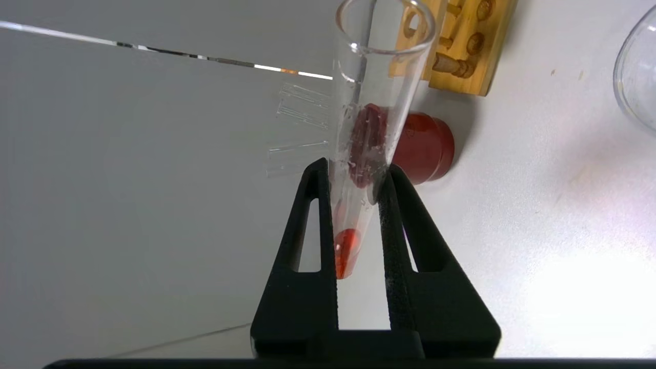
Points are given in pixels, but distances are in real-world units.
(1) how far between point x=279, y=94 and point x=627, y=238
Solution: 38.2 centimeters
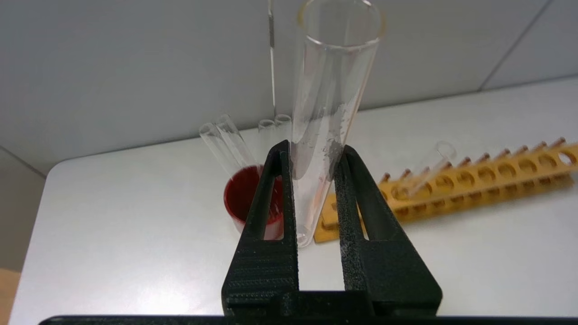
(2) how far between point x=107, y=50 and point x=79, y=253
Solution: 27.5 centimeters
